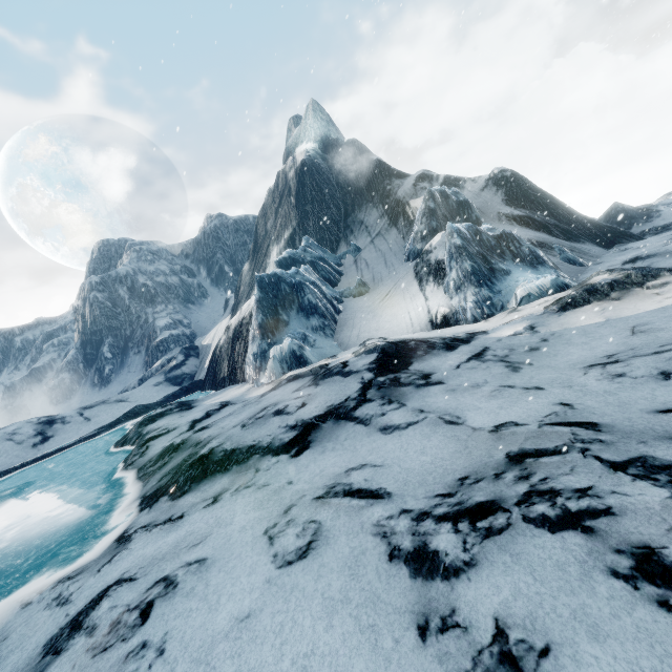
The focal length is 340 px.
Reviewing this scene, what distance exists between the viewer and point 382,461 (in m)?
6.46

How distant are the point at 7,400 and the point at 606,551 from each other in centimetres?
7802

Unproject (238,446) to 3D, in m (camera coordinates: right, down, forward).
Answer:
(-2.71, 3.09, 9.38)

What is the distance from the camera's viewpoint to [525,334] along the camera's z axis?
11.5 metres

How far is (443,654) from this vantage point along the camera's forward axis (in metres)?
2.74

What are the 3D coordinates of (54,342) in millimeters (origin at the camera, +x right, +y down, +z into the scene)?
(-54959, 1330, 65500)

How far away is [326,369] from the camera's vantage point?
14.2m

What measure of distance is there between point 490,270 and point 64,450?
31.2 metres

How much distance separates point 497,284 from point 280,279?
612 inches

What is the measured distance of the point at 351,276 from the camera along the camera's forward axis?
107 feet

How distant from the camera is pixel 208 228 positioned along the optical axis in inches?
2906

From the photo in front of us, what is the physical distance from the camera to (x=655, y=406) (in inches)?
210

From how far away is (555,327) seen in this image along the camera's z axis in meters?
11.3

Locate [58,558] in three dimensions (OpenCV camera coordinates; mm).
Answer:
(-6993, 5592, 8461)

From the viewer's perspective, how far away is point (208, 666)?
3.45 m

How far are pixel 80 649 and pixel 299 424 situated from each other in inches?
225

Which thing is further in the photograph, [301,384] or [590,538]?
[301,384]

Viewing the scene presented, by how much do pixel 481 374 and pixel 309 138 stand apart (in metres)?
52.0

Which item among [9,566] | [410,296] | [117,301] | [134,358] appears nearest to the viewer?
[9,566]

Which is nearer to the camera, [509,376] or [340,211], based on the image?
[509,376]

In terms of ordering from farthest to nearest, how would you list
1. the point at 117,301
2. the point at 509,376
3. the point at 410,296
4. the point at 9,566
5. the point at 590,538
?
the point at 117,301, the point at 410,296, the point at 9,566, the point at 509,376, the point at 590,538

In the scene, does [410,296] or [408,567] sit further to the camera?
[410,296]

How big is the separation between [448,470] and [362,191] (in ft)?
138
